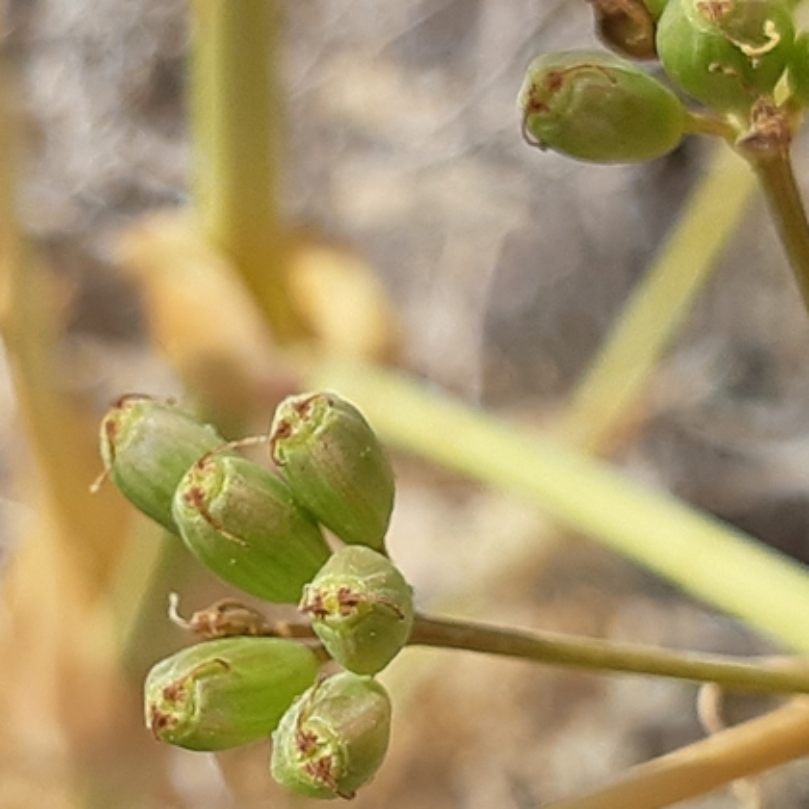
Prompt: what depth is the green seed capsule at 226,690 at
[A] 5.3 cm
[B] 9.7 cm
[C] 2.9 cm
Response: A

